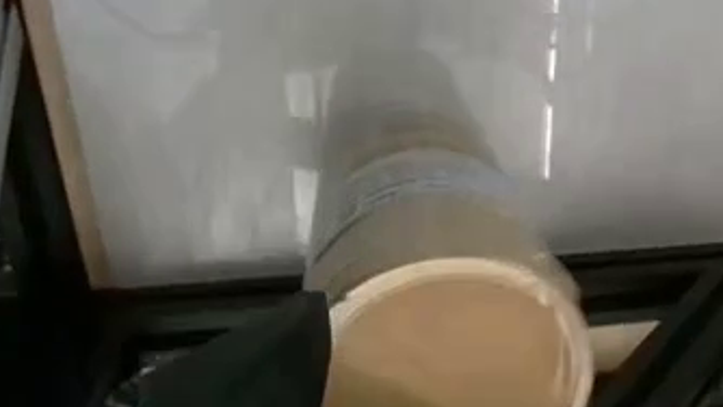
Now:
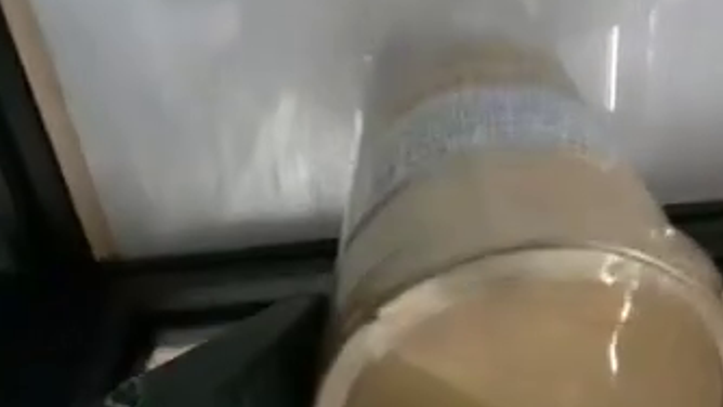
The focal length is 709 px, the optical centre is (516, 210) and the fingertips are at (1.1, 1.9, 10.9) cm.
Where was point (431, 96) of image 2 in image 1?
[381, 154]
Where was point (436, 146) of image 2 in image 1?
[386, 190]
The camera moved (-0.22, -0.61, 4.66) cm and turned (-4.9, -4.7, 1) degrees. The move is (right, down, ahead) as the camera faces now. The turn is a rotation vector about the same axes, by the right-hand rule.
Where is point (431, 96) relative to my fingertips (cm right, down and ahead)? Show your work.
Match in image 1: (381, 154)
Lens distortion: small, but the shift is too small to rely on once the turn is undone
Estimated depth ≈ 13.9 cm
Right of the camera = (x - centre x) × depth / focal length = (431 - 516) × 13.9 / 709 = -1.7 cm
Down from the camera = (y - centre y) × depth / focal length = (96 - 210) × 13.9 / 709 = -2.2 cm
From the fingertips = (right, down, depth) - fingertips = (-1.7, -2.2, 13.9) - (1.1, 1.9, 10.9) = (-2.8, -4.1, 3.0) cm
Is that point where the fingertips would close? no
